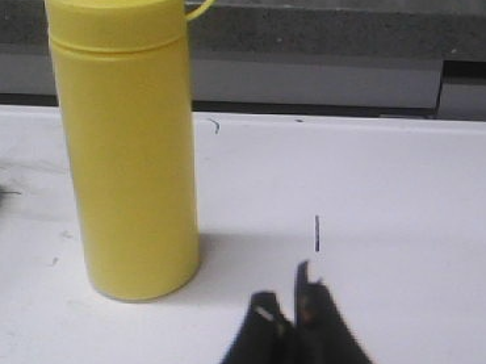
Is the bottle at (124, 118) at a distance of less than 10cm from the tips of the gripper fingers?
no
